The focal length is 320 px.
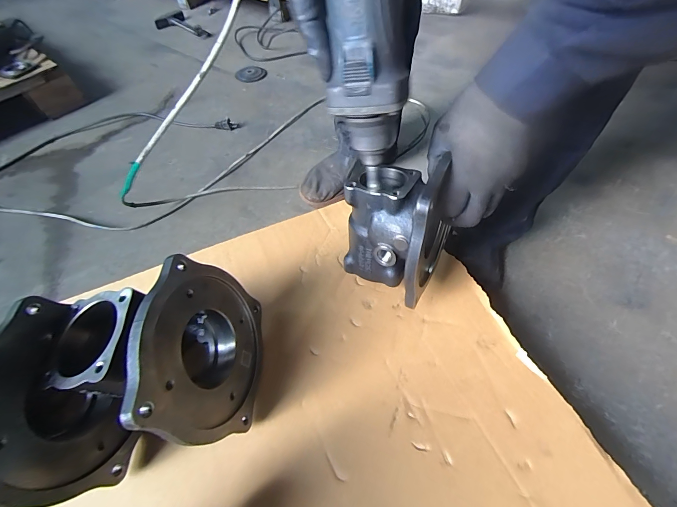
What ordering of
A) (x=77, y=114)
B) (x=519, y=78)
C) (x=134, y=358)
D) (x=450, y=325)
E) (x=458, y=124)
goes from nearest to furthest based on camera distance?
1. (x=134, y=358)
2. (x=519, y=78)
3. (x=458, y=124)
4. (x=450, y=325)
5. (x=77, y=114)

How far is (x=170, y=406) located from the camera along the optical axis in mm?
247

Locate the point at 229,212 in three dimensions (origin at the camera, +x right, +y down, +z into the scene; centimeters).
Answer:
(-23.3, -8.8, 68.3)

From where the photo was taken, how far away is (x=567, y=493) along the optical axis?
0.287 meters

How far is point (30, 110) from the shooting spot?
899mm

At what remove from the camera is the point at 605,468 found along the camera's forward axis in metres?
0.295

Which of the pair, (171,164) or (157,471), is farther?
(171,164)

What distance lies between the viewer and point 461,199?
309 millimetres

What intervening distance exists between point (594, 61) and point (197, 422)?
16.75 inches

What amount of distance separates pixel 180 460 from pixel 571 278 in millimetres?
622

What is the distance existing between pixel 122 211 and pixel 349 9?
675mm

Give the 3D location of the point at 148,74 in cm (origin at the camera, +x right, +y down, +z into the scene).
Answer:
(-62.0, -58.4, 104.5)

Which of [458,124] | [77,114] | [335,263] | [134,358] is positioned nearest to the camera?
[134,358]

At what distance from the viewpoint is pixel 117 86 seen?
1037mm

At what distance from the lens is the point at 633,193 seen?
65.9 centimetres

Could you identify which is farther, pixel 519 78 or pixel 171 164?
pixel 171 164

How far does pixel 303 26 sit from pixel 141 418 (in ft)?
1.038

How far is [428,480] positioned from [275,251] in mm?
320

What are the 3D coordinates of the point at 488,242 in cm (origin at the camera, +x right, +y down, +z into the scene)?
(23.7, -1.7, 50.8)

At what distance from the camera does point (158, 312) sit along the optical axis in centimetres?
25.5

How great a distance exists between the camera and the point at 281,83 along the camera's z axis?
1007 mm

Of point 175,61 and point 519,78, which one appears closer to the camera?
point 519,78

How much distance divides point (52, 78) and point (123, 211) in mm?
579
